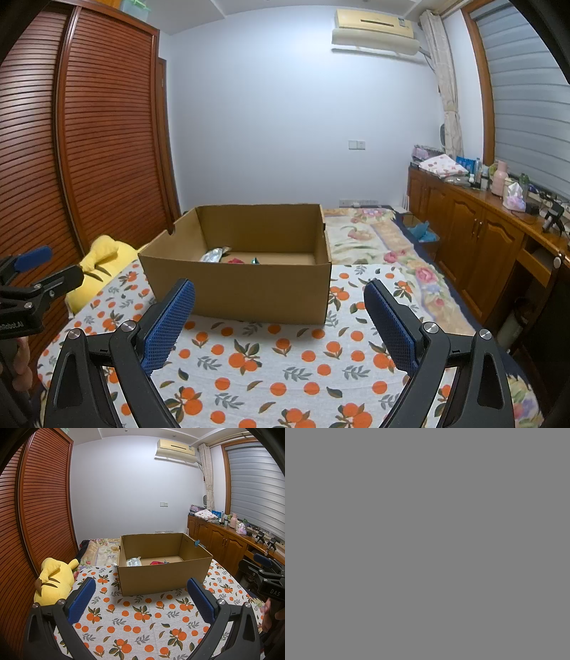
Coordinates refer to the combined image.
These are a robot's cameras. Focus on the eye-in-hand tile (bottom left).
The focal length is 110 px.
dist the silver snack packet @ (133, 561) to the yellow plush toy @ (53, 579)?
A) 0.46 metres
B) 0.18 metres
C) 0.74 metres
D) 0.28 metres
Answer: A) 0.46 metres
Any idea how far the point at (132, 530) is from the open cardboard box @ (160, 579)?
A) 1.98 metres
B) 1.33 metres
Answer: A) 1.98 metres
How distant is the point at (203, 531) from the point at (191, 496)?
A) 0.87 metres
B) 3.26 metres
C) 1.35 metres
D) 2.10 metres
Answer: A) 0.87 metres
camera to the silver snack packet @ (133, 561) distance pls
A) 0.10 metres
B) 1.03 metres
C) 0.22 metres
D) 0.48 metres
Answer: D) 0.48 metres
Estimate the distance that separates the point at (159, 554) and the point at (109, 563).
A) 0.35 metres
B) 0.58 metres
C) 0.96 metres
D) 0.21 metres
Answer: B) 0.58 metres
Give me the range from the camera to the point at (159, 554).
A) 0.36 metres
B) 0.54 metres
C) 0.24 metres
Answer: B) 0.54 metres
